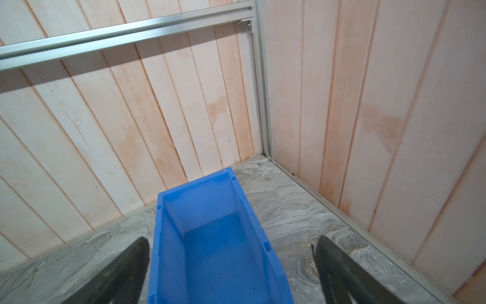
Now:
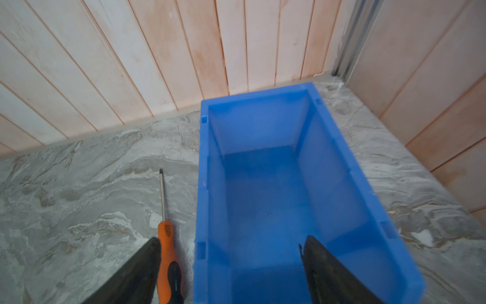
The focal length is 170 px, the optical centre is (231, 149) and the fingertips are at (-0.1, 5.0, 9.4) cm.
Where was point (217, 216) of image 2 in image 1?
[169, 280]
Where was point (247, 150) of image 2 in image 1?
[203, 224]
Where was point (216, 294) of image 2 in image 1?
out of view
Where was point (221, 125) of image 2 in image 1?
[176, 208]
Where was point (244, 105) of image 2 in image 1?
[189, 191]
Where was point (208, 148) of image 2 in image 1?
[161, 226]
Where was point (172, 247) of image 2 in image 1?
out of view
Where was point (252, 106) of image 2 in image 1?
[195, 189]
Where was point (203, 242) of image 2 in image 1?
[152, 295]
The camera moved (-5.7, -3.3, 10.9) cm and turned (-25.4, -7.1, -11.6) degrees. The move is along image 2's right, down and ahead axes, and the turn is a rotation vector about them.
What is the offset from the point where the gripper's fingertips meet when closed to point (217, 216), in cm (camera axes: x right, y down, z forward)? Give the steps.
In image 1: (169, 280)
Lens distortion: small, but non-square pixels can throw off triangulation
Estimated depth ≈ 18.2 cm
Right of the camera ≈ -1.6 cm
Down from the camera ≈ 6.7 cm
From the fingertips = (right, down, depth) - fingertips = (-1.6, 6.7, 18.2) - (-0.1, 5.0, 9.4) = (-1.5, 1.7, 8.8) cm
Would closing now pinch that exact spot? no
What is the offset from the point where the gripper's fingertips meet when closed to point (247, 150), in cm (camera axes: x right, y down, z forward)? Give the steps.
In image 1: (203, 224)
Lens distortion: small
Without the rotation = (203, 224) rotated by (25.4, 7.1, 11.6) degrees = (220, 140)
Parallax in x = 220 - 247 = -27 px
Pixels from centre = 220 - 231 = -11 px
Depth = (focal length * move right - pixels from centre * move ahead) / parallax = (170 * (-5.7) - (-11) * 10.9) / (-27) = (-969 - (-119.9)) / (-27) = -849.1 / (-27) = 31.4 cm
Right of the camera ≈ 2.8 cm
Down from the camera ≈ 0.2 cm
From the fingertips = (right, down, depth) - fingertips = (2.8, 0.2, 31.4) - (-0.1, 5.0, 9.4) = (2.9, -4.8, 22.0) cm
Would closing now pinch that exact spot? no
